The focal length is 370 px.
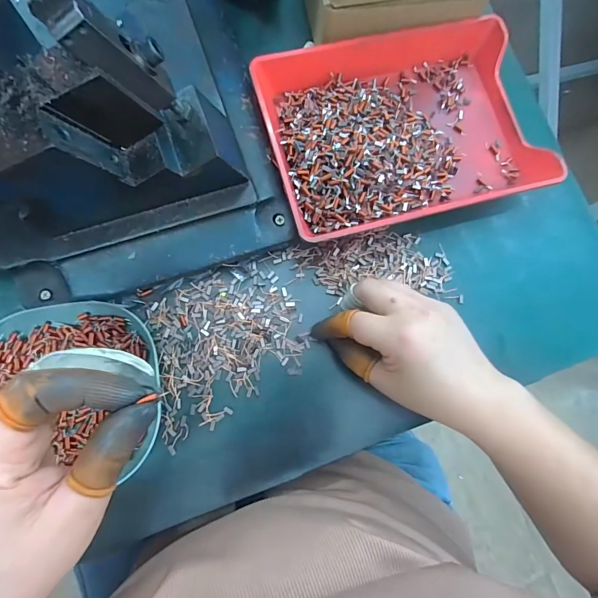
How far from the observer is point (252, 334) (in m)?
0.302

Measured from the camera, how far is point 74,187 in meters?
0.224

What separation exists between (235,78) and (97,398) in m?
0.288

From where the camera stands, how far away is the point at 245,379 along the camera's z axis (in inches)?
11.68

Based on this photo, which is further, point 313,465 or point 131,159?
point 313,465

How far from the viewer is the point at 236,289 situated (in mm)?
310

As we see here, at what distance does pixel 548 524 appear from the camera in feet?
0.892

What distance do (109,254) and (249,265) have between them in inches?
4.25

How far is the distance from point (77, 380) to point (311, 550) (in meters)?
0.166

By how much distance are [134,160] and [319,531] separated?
0.885 feet

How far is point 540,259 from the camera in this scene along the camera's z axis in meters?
0.344

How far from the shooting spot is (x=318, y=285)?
0.317 m

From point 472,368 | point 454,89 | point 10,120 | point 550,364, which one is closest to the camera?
point 10,120

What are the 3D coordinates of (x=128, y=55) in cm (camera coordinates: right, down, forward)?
(-8.9, -12.7, 19.1)

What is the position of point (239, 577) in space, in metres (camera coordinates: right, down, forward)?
(-0.034, 0.159, 0.210)

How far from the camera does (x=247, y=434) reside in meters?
0.290

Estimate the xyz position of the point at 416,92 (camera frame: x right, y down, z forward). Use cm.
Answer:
(11.3, -19.9, 35.2)

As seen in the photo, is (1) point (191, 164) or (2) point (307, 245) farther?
(2) point (307, 245)

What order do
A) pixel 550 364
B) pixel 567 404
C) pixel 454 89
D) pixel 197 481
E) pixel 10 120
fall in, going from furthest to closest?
pixel 567 404 > pixel 454 89 > pixel 550 364 > pixel 197 481 > pixel 10 120

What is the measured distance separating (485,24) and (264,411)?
1.333 ft

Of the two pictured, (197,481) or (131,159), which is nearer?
(131,159)

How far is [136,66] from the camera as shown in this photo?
197mm

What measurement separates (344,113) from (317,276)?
150 millimetres
